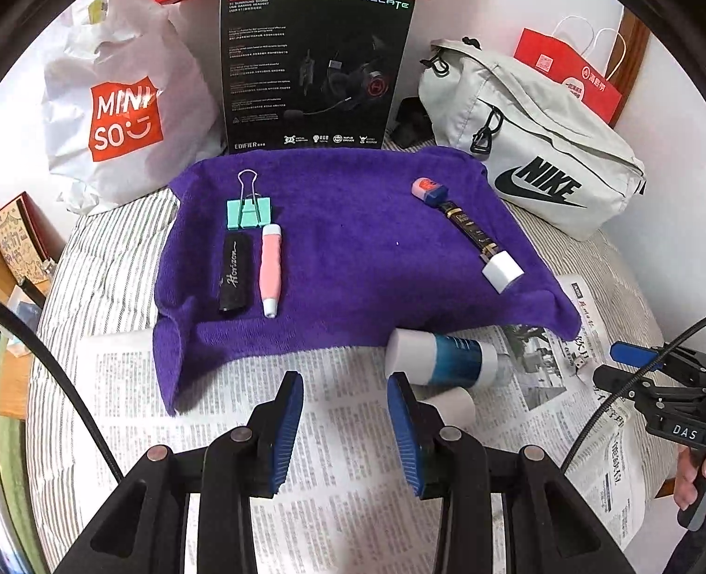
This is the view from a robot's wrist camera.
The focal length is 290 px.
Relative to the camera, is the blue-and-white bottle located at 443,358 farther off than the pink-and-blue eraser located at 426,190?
No.
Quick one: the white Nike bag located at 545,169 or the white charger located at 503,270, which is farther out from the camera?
The white Nike bag.
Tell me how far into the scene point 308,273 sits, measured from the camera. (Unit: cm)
Roughly 23.1 cm.
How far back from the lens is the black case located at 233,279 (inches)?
Roughly 8.1 in.
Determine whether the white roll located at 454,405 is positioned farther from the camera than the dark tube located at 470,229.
No.
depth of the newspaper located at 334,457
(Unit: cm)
Roughly 15.9 cm.
